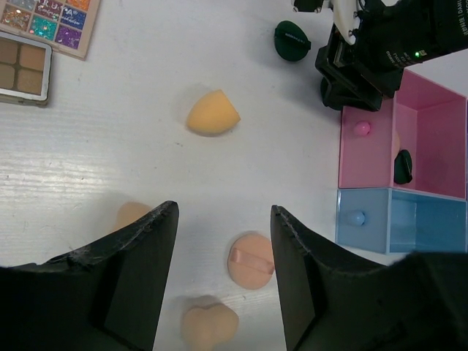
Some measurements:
Q1. Splitting the image down the middle, would the left piece hold less or more of the green disc at <402, 167> than the right piece?
A1. Less.

Q2. Would the horizontal pixel coordinate of the centre be larger than that of the green disc at <402, 167>?
A2. No.

